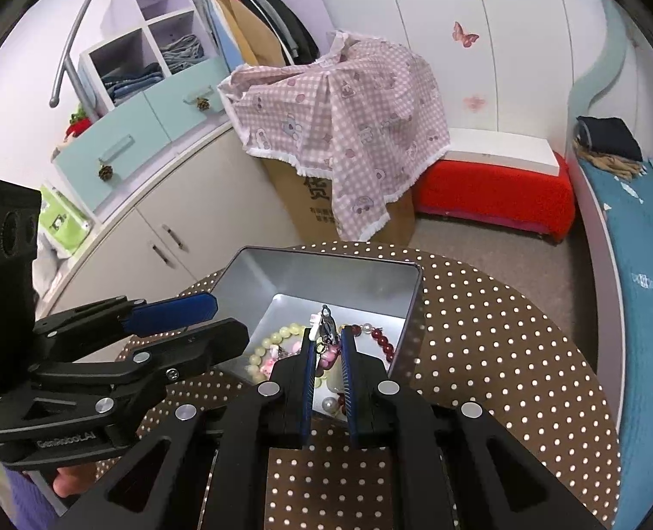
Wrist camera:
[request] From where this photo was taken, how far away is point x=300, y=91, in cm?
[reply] Its depth is about 62.4 cm.
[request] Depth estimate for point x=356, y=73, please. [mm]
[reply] I'd say 614 mm.
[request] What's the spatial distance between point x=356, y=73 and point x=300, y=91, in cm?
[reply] The distance is about 17.0 cm.
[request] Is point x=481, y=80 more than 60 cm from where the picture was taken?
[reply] yes
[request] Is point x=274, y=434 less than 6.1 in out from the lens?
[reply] yes
